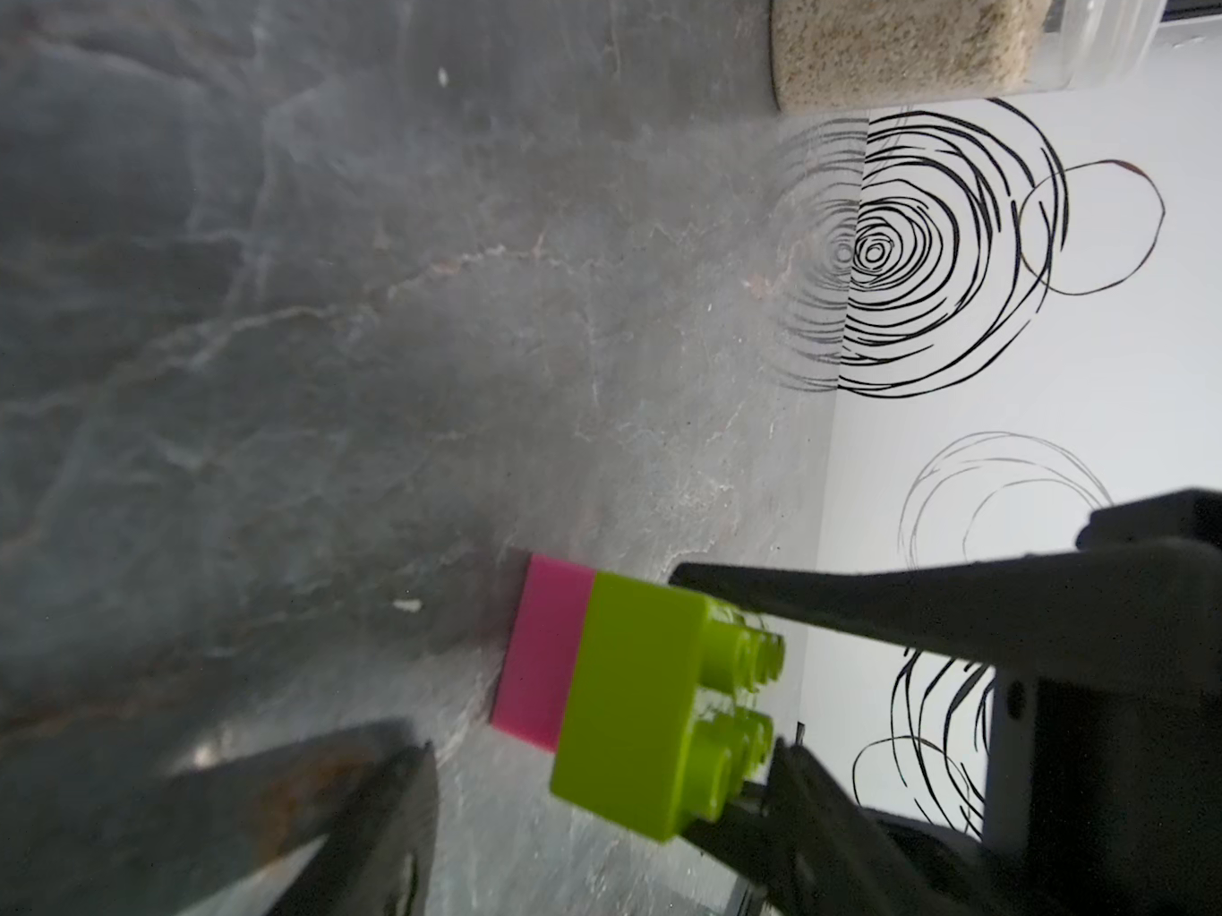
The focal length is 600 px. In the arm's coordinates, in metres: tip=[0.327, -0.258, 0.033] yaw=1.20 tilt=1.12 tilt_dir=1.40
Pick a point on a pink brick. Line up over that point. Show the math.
Pink brick: pixel (545, 658)
Going straight down, the gripper lands at: (464, 715)
Gap right in the image ≈ 0.013 m
Gap up in the image ≈ 0.005 m
Image right, in the arm's axes = (cos(yaw), sin(yaw)) = (cos(1.20), sin(1.20)) = (0.362, 0.932)
Image up, in the arm's axes = (-sin(yaw), cos(yaw)) = (-0.932, 0.362)
Move = gap right × image right + gap up × image up = 0.013 × (0.362, 0.932) + 0.005 × (-0.932, 0.362) = (0.000, 0.014) m
New position = tip + move = (0.327, -0.258) + (0.000, 0.014) = (0.327, -0.244) m
Length of the move = √(0.000² + 0.014²) = 0.014 m
Lined up already (within 0.02 m)? 0.014 < 0.02, so yes
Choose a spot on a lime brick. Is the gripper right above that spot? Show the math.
Lime brick: pixel (636, 704)
Going straight down, the gripper lands at: (464, 715)
Gap right in the image ≈ -0.002 m
Gap up in the image ≈ 0.015 m
Image right, in the arm's axes = (cos(yaw), sin(yaw)) = (cos(1.20), sin(1.20)) = (0.362, 0.932)
Image up, in the arm's axes = (-sin(yaw), cos(yaw)) = (-0.932, 0.362)
Move = gap right × image right + gap up × image up = -0.002 × (0.362, 0.932) + 0.015 × (-0.932, 0.362) = (-0.015, 0.004) m
New position = tip + move = (0.327, -0.258) + (-0.015, 0.004) = (0.312, -0.254) m
Length of the move = √((-0.015)² + 0.004²) = 0.016 m
Lined up (within 0.02 m)? 0.016 < 0.02, so yes
